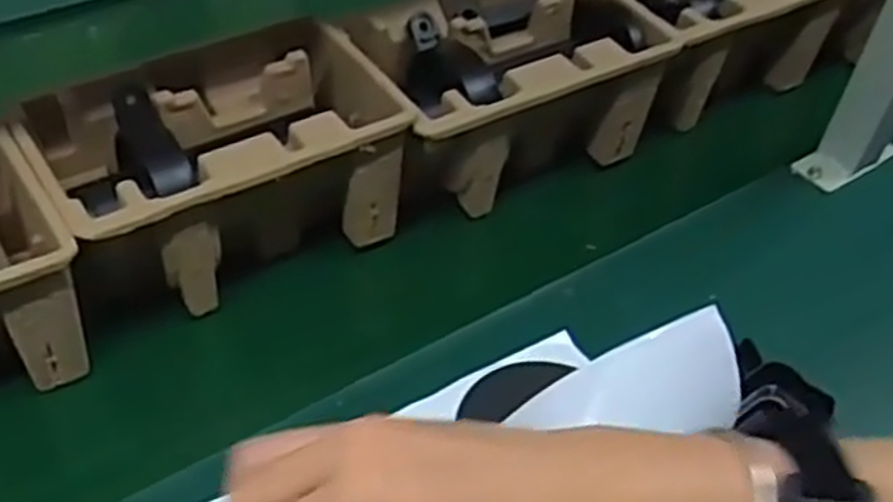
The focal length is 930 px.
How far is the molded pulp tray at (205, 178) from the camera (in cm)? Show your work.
Endpoints: (70, 229), (401, 92)
Real size ~ 23.8 cm
Size in pixels = sqrt((401 - 70)**2 + (229 - 92)**2) = 358 px
Depth = focal length * real size / size in pixels = 930 * 23.8 / 358 = 61.8 cm
